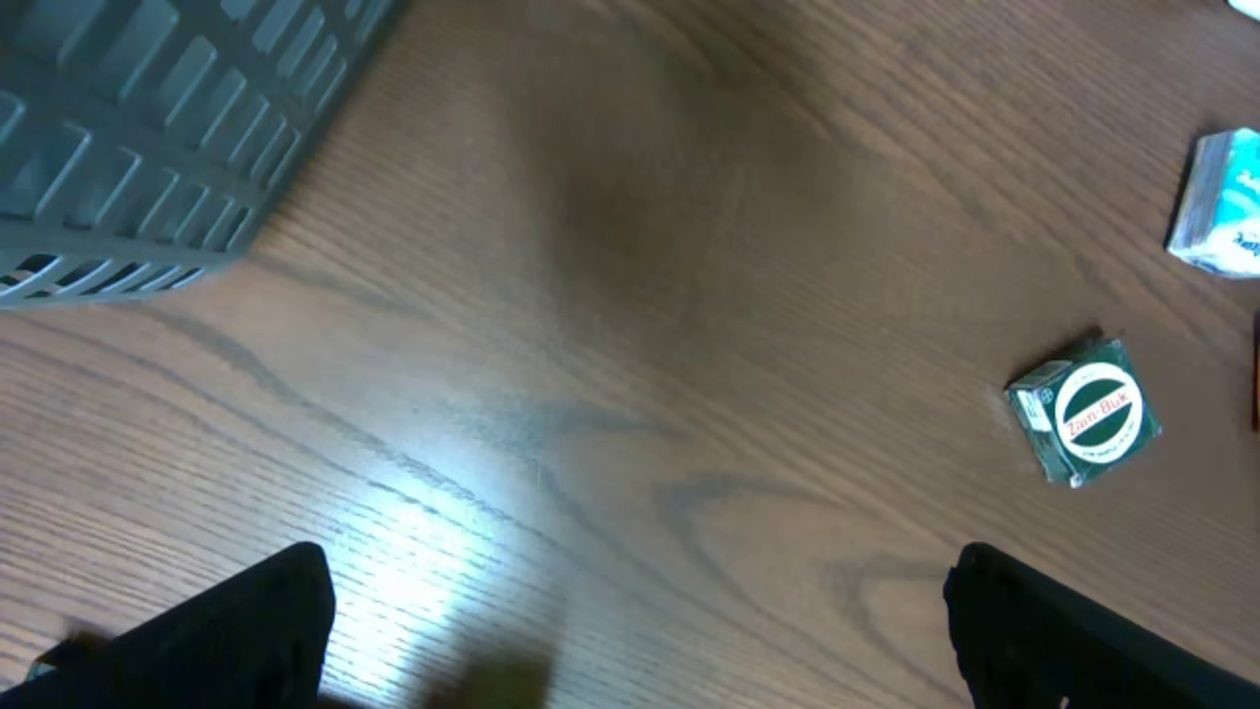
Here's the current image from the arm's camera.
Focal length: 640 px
Does a 0.03 m opening suffice to grasp the green packet near 1077,400 across its width?
Answer:
no
what is distance of the green packet near 1077,400 to the camera
Use a full sentence.
Answer:
The distance from the camera to the green packet near 1077,400 comes out to 0.350 m.
